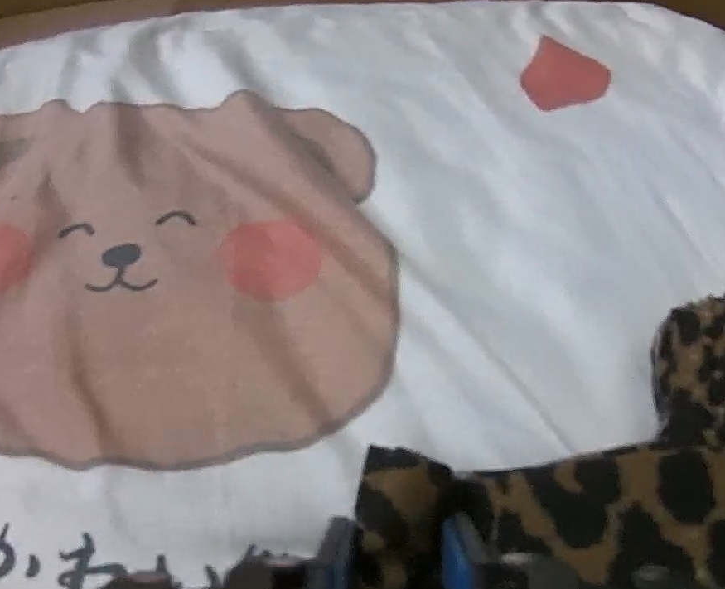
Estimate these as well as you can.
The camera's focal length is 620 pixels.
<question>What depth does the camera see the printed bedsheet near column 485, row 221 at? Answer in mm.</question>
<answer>It's roughly 222 mm from the lens.</answer>
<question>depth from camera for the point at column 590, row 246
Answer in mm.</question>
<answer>I'd estimate 217 mm.</answer>
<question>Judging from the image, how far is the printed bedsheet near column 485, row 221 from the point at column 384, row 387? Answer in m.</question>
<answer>My estimate is 0.082 m.</answer>
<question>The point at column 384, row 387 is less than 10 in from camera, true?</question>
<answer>Yes</answer>
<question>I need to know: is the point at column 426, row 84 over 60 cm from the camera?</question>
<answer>No</answer>
